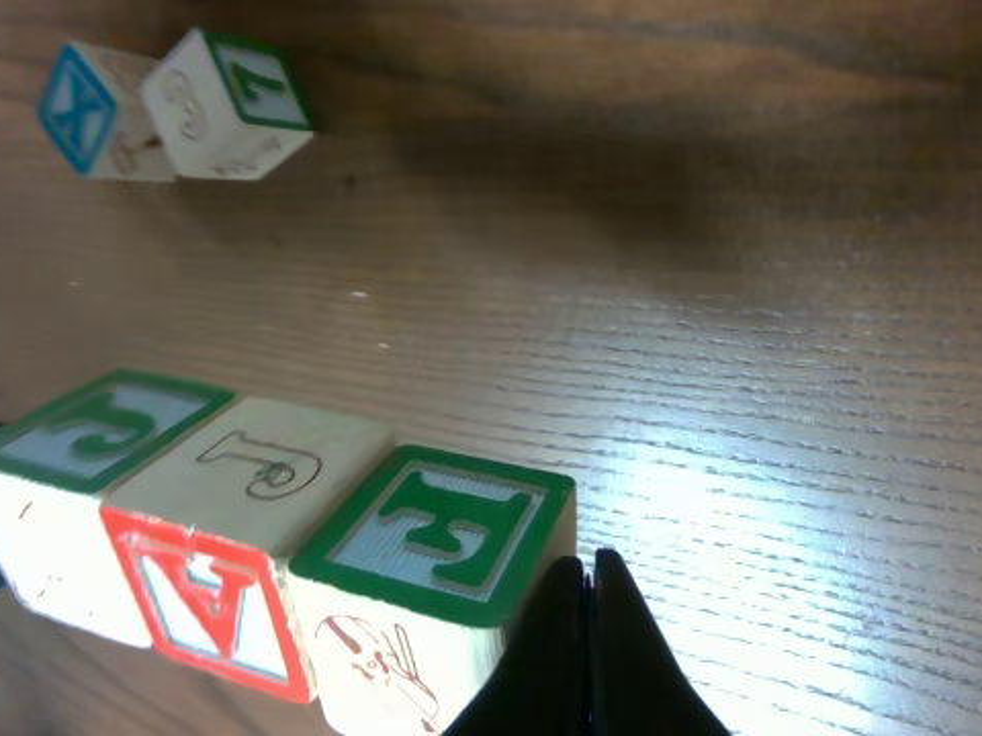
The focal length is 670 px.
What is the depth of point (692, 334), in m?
0.170
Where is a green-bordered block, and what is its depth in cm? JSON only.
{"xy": [35, 477], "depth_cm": 9.5}
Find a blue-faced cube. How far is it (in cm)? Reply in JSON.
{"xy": [95, 119], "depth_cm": 19.9}
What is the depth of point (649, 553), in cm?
18.7
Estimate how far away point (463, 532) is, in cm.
8.9
